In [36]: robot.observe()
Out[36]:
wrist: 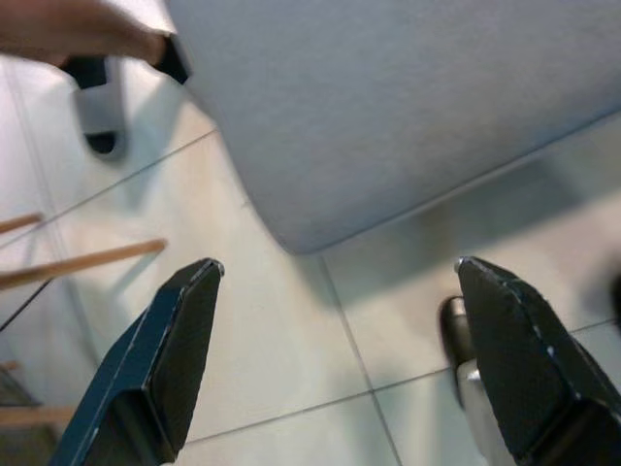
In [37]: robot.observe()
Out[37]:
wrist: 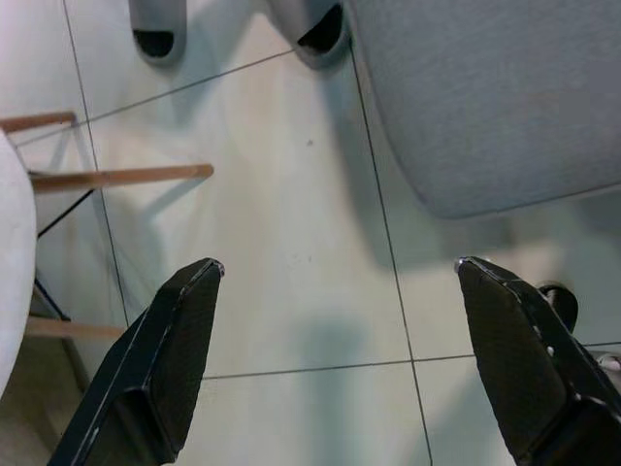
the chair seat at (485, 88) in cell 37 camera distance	28 cm.
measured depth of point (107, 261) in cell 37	89 cm.
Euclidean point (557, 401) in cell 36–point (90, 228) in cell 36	104 cm.
